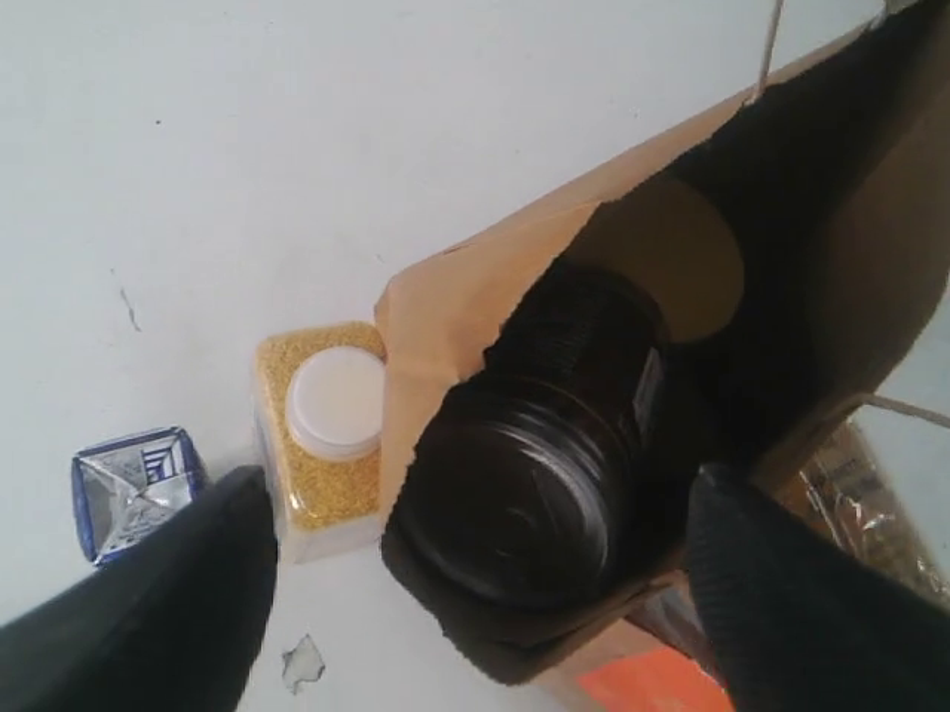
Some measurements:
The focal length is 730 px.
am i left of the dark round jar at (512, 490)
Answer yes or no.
yes

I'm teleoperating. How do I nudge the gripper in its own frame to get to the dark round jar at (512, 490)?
The hand-frame displacement from the fingertips to the dark round jar at (512, 490) is 0.010 meters right, 0.055 meters down and 0.091 meters forward.

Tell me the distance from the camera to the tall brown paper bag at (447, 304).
The z-distance from the camera to the tall brown paper bag at (447, 304) is 0.227 meters.

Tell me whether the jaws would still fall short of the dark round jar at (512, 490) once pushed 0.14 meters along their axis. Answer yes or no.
no

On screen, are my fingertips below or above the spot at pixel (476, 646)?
In the camera image, the fingertips are above the spot at pixel (476, 646).

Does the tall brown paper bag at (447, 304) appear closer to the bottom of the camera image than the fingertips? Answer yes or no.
No.

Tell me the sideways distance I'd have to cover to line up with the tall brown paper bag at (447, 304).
To be in line with the tall brown paper bag at (447, 304), the fingertips should slide 0.010 meters left.

